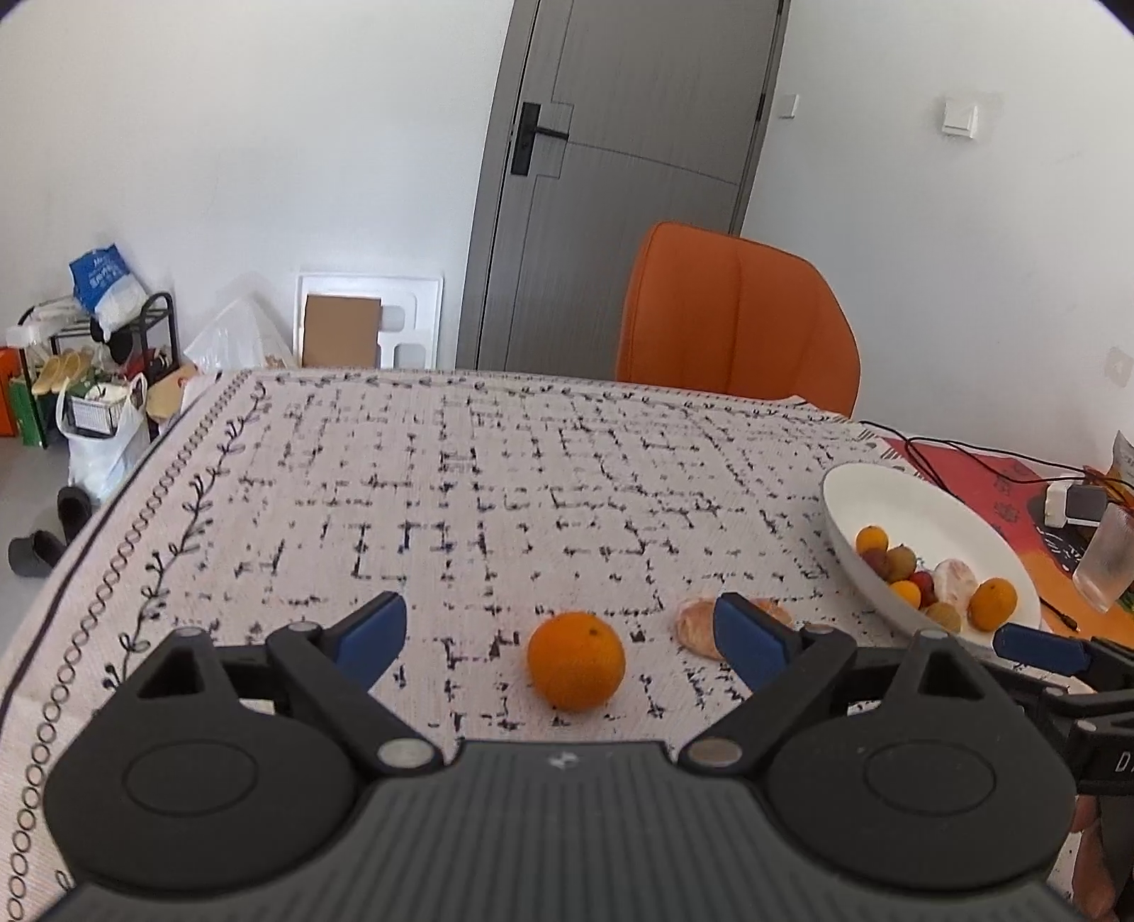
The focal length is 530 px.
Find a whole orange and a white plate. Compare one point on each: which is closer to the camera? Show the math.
Whole orange: at (576, 657), depth ≈ 19.8 cm
White plate: at (919, 516), depth ≈ 37.2 cm
Depths: 19.8 < 37.2
Closer: whole orange
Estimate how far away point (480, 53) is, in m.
1.170
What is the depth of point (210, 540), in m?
0.241
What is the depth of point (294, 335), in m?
1.486
